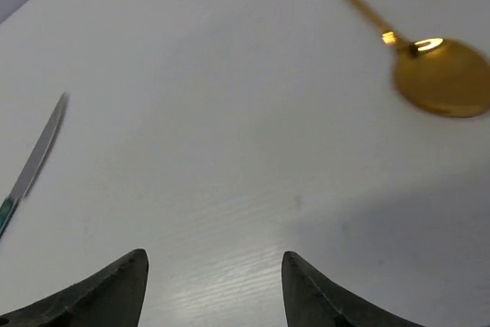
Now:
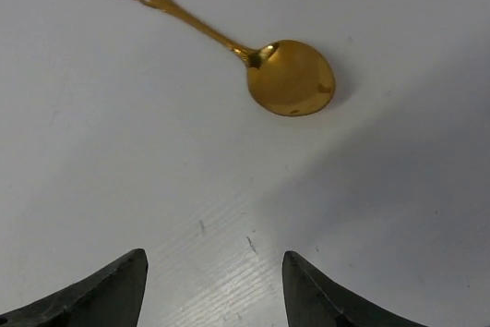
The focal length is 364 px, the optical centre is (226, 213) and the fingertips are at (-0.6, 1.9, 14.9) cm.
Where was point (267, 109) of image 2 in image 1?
[410, 101]
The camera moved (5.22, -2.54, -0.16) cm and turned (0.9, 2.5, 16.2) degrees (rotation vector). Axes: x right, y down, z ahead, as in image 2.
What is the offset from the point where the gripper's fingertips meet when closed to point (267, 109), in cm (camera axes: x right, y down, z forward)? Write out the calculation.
Match in image 1: (410, 101)
Lens distortion: small
Corrected for the turn = (410, 101) rotated by (-0.9, -2.5, -16.2) degrees = (353, 66)
Disparity in x = 353 - 267 = 86 px
Pixels from centre = 353 - 226 = 127 px
Depth = (focal length * move right - pixels from centre * move ahead) / disparity = (364 * 5.22 - 127 * (-0.16)) / 86 = (1900.08 - (-20.32)) / 86 = 1920.4 / 86 = 22.3 cm
Right of the camera = (x - centre x) * depth / focal length = (267 - 226) * 22.3 / 364 = 2.5 cm
Down from the camera = (y - centre y) * depth / focal length = (109 - 213) * 22.3 / 364 = -6.4 cm
From the fingertips = (right, down, depth) - fingertips = (2.5, -6.4, 22.3) - (-0.6, 1.9, 14.9) = (3.1, -8.3, 7.4) cm
Between the fingers? no
